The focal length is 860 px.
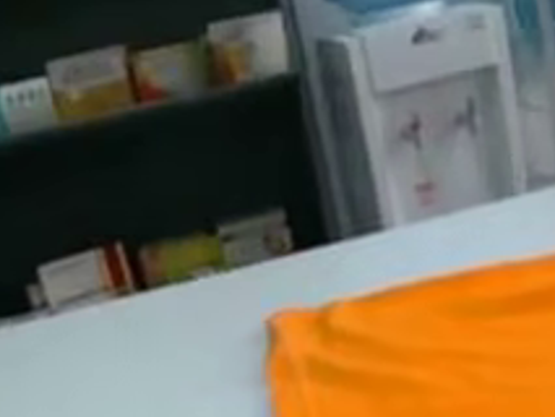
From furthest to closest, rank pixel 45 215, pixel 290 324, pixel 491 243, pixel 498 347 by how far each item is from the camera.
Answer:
pixel 45 215 → pixel 491 243 → pixel 290 324 → pixel 498 347

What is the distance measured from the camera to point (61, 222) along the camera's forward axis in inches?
73.84

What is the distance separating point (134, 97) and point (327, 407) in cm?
145.8

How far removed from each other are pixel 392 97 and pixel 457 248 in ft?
3.339

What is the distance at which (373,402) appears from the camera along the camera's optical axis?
376 mm

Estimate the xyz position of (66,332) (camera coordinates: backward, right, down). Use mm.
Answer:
(-585, -141, 84)

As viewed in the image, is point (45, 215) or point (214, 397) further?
point (45, 215)

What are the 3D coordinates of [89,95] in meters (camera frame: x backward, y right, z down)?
(-1.751, -0.362, -0.216)

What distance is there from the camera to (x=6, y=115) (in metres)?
1.753

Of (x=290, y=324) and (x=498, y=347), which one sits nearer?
(x=498, y=347)

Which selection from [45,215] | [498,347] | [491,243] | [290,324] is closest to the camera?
[498,347]

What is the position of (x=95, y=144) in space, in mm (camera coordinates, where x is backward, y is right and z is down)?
(-1850, -375, -127)

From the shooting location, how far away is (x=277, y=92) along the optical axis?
1.850 metres

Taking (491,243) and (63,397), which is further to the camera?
(491,243)

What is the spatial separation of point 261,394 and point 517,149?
1.291 meters

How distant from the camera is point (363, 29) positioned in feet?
5.178

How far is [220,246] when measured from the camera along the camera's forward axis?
1830mm

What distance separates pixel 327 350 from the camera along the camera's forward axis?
0.433 meters

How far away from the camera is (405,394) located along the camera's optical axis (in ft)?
1.233

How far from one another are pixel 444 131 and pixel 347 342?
1.199m

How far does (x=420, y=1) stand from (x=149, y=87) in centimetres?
55.8

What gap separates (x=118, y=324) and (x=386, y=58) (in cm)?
104.7

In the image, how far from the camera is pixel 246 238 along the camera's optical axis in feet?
6.005
